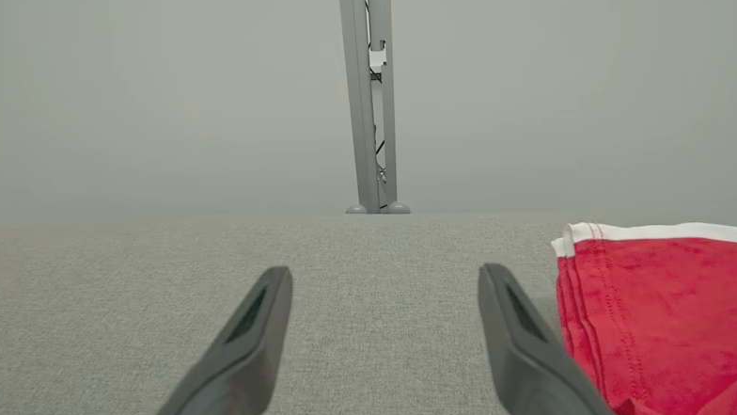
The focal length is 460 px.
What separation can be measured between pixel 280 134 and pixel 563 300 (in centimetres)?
59.8

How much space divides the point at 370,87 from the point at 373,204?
0.190 metres

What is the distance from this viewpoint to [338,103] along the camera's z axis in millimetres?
752

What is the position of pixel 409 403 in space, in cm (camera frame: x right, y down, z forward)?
(2.3, 11.3, 26.2)

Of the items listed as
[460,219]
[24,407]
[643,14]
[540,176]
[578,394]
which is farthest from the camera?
[540,176]

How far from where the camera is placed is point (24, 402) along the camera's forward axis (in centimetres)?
28.0

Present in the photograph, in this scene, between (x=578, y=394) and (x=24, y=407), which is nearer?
(x=578, y=394)

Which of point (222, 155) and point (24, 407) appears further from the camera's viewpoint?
point (222, 155)

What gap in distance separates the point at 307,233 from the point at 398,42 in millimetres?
390

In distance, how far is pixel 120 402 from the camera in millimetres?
275

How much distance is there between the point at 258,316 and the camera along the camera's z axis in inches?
3.57

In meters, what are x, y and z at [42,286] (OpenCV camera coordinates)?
(-0.281, 0.068, 0.398)

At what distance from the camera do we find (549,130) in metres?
0.739

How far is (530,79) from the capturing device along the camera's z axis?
715 mm

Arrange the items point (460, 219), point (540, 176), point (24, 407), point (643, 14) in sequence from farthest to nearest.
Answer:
point (540, 176) → point (643, 14) → point (460, 219) → point (24, 407)

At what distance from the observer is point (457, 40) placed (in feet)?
2.323

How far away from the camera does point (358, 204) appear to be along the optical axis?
2.626 ft

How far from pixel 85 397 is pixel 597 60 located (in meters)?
0.742

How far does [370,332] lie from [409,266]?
8.9cm

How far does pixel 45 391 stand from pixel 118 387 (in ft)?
0.156

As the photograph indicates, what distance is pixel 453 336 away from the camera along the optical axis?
1.012 ft

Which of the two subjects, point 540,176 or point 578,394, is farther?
point 540,176

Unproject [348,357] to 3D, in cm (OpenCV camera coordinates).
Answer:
(-1.4, 9.8, 29.7)
